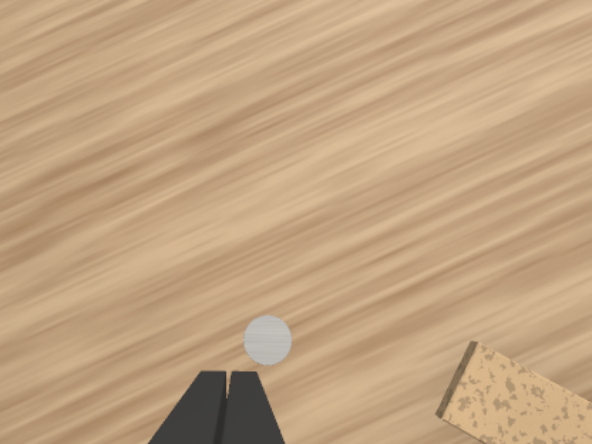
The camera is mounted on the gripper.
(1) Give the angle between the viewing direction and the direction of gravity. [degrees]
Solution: 10 degrees
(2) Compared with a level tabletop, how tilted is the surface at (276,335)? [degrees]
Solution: 0 degrees
